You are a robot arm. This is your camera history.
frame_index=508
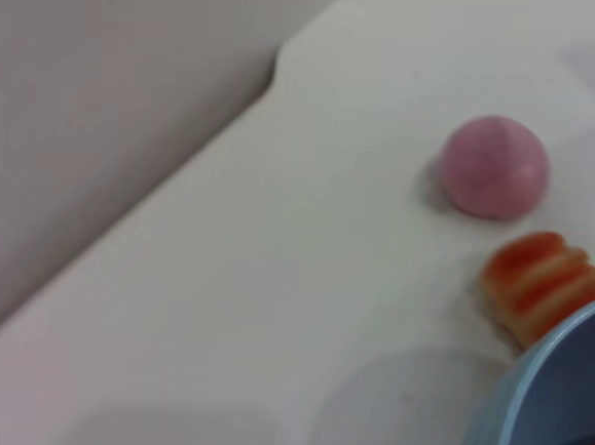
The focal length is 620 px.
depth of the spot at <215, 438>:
317 mm.
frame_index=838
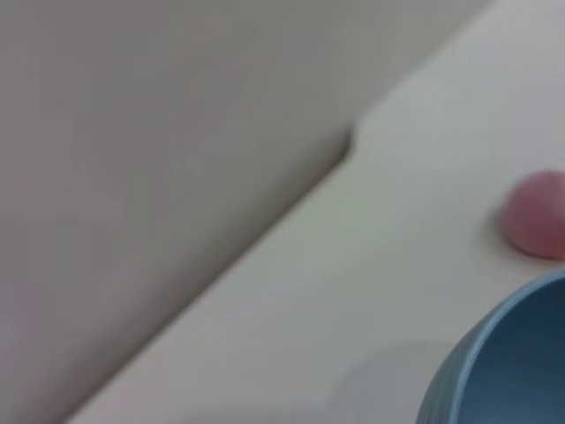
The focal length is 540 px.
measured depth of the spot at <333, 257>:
403 mm.
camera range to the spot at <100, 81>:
291 mm.
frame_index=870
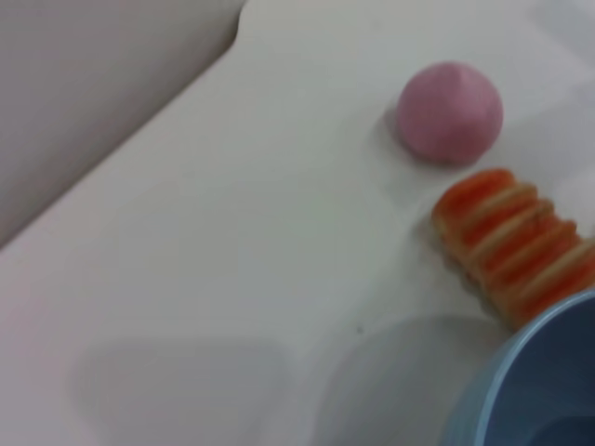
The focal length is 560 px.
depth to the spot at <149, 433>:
277 mm.
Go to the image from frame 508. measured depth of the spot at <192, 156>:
435 mm.
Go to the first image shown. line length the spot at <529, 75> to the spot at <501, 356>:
240 mm.
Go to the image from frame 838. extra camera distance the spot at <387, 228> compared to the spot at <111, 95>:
113 mm.
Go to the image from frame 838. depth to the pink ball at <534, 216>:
362 mm.
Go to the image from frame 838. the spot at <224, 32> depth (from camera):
343 mm.
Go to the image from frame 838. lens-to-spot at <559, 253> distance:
369 mm.
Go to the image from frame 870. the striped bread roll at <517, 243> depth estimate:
294 mm.
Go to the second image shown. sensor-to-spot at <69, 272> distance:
341 mm.
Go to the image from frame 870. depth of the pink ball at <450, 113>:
337 mm.
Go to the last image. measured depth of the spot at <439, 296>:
315 mm.
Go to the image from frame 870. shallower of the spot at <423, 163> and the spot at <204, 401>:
The spot at <204, 401>.
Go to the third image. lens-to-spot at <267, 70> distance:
412 mm.
